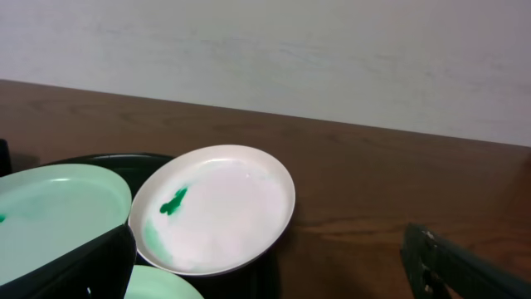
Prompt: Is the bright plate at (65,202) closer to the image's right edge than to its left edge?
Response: No.

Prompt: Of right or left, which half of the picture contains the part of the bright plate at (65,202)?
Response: Left.

